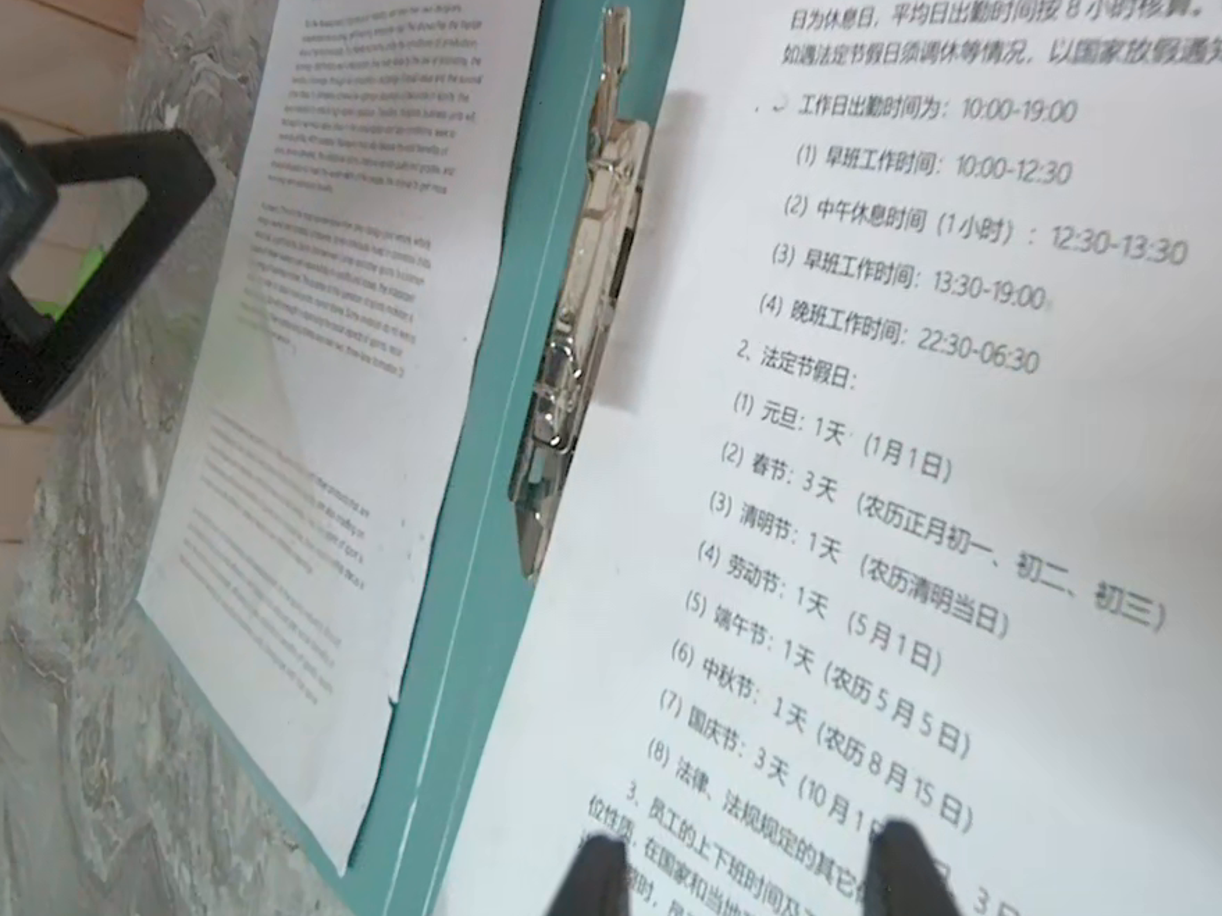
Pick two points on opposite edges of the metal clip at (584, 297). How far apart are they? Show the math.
Physical size ≈ 10.4 cm
Edge pixels: (530, 575), (620, 118)
Apparent size = sqrt((620 - 530)^2 + (575 - 118)^2) = 466 px
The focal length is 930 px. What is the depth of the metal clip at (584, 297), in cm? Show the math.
Depth = focal length * physical size / apparent size = 930 * 10.4 / 466 = 20.8 cm
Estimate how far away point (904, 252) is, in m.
0.171
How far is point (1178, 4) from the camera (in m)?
0.145
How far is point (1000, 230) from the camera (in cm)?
15.9
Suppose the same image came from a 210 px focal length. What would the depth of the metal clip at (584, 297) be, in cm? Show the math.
Depth = focal length * physical size / apparent size = 210 * 10.4 / 466 = 4.7 cm
